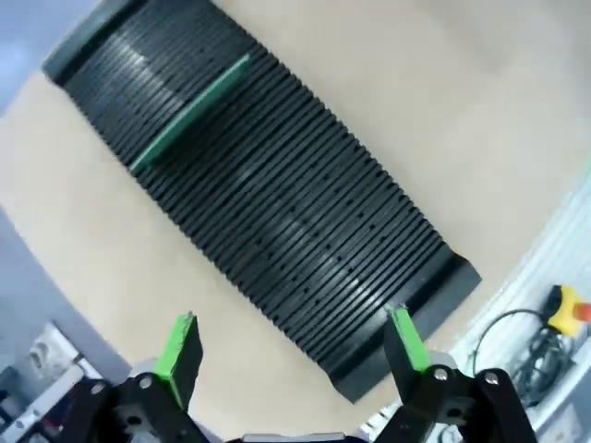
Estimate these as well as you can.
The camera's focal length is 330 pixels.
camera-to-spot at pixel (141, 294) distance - 12.6 inches.
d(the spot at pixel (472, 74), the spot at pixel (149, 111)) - 14.2 inches.
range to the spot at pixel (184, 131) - 11.6 inches.
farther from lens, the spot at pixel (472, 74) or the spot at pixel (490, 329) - The spot at pixel (490, 329).
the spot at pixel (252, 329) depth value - 12.7 inches.
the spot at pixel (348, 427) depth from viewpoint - 13.7 inches.
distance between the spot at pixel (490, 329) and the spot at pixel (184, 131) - 22.6 inches.
